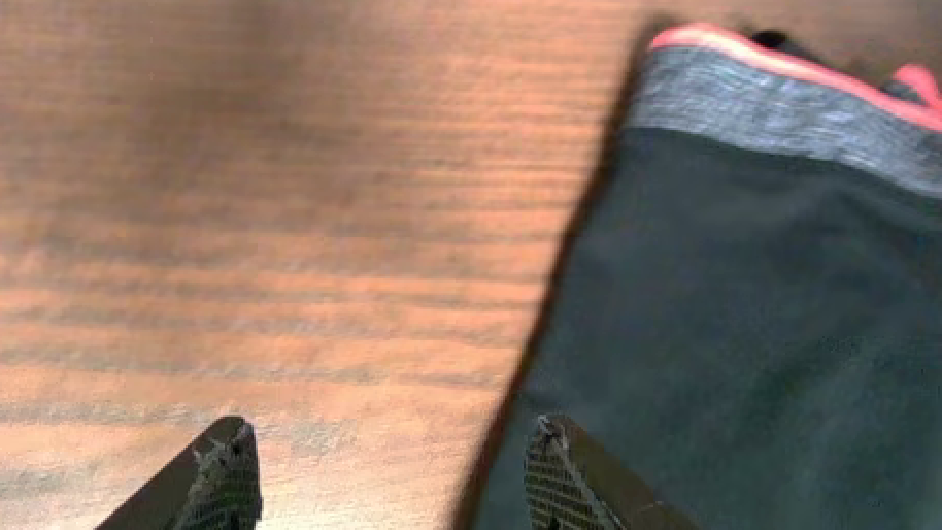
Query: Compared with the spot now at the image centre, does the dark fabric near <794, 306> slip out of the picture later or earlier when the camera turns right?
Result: later
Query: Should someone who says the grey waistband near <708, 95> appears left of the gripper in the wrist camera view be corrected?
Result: yes
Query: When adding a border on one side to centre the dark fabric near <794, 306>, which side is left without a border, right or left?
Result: left
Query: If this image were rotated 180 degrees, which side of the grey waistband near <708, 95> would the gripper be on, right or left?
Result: right
